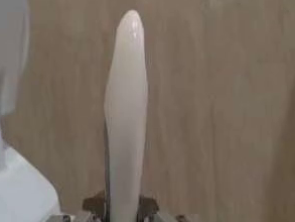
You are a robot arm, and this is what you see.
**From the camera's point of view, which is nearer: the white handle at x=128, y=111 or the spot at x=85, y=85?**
The white handle at x=128, y=111, I think.

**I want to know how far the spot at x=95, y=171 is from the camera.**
Roughly 70 cm.

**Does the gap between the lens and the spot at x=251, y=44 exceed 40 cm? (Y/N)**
Y

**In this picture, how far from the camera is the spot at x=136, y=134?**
17 cm or so.

